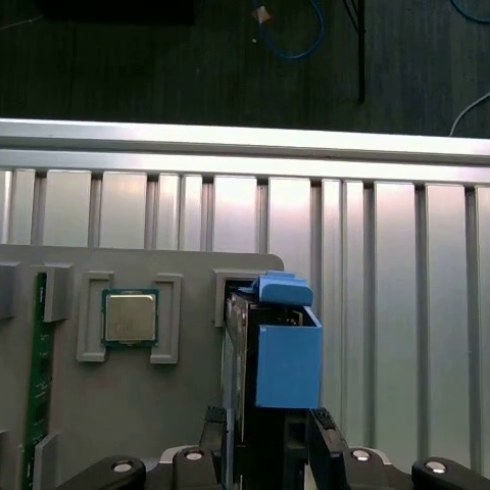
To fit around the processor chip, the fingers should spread 33 millimeters.
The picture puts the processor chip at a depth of 261 millimeters.
